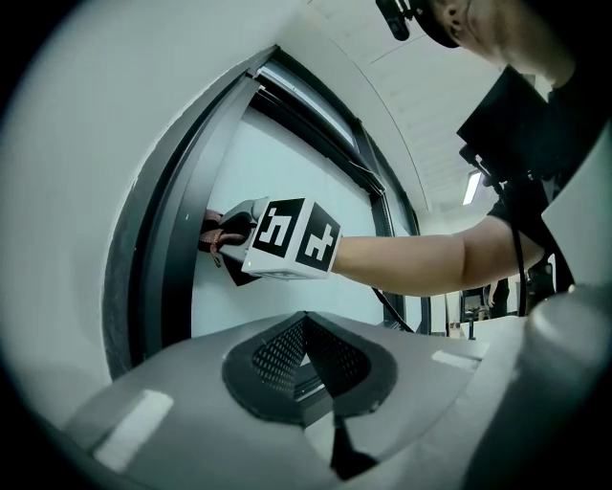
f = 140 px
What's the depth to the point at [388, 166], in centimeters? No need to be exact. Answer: 166 centimeters
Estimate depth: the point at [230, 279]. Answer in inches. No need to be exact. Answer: 10 inches
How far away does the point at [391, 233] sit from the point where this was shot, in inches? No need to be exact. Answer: 29 inches
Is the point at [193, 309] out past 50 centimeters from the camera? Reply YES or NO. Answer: NO
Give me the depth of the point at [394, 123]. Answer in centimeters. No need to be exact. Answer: 114 centimeters
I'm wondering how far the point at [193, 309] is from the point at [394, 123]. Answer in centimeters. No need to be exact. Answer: 203 centimeters
